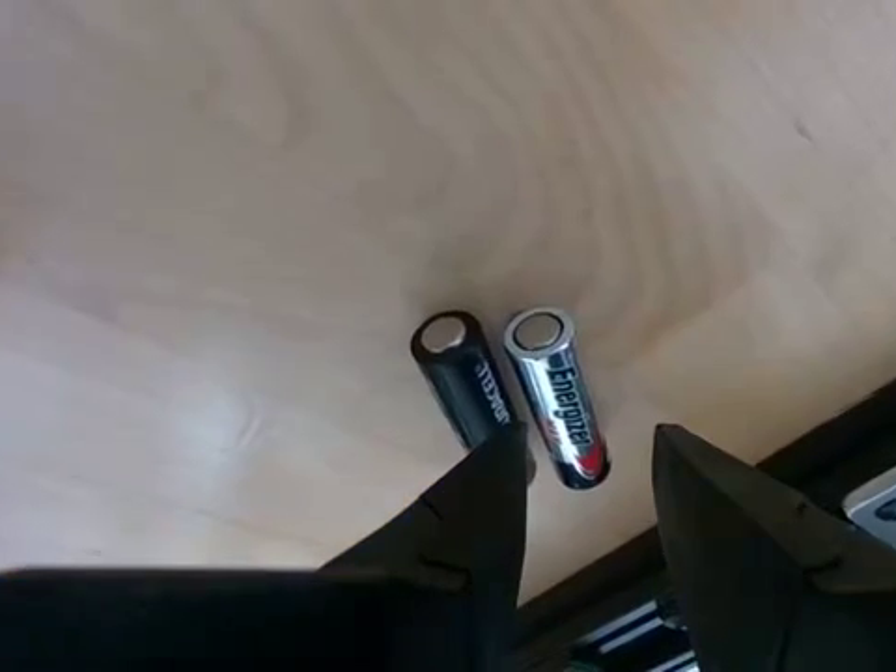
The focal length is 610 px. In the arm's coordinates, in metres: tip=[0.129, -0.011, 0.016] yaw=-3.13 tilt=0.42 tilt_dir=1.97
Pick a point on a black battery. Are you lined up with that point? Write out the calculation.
Black battery: at (471, 389)
Going straight down, the gripper lands at: (581, 385)
Offset right in the picture ~ -0.021 m
Offset up in the picture ~ 0.005 m
Picture right, in the arm's axes = (cos(yaw), sin(yaw)) = (cos(-3.13), sin(-3.13)) = (-1.000, -0.012)
Picture up, in the arm's axes = (-sin(yaw), cos(yaw)) = (0.012, -1.000)
Move = offset right * picture right + offset up * picture up = -0.021 * (-1.000, -0.012) + 0.005 * (0.012, -1.000) = (0.021, -0.005) m
New position = tip + move = (0.129, -0.011) + (0.021, -0.005) = (0.150, -0.016) m
Distance to move = sqrt(0.021**2 + (-0.005)**2) = 0.022 m
Lined up (within 0.02 m)? 0.022 >= 0.02, so no
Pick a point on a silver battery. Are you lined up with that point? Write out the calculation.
Silver battery: at (557, 394)
Going straight down, the gripper lands at: (581, 385)
Offset right in the picture ~ -0.005 m
Offset up in the picture ~ -0.001 m
Picture right, in the arm's axes = (cos(yaw), sin(yaw)) = (cos(-3.13), sin(-3.13)) = (-1.000, -0.012)
Picture up, in the arm's axes = (-sin(yaw), cos(yaw)) = (0.012, -1.000)
Move = offset right * picture right + offset up * picture up = -0.005 * (-1.000, -0.012) + (-0.001) * (0.012, -1.000) = (0.005, 0.001) m
New position = tip + move = (0.129, -0.011) + (0.005, 0.001) = (0.134, -0.010) m
Distance to move = sqrt(0.005**2 + 0.001**2) = 0.005 m
Lined up (within 0.02 m)? 0.005 < 0.02, so yes
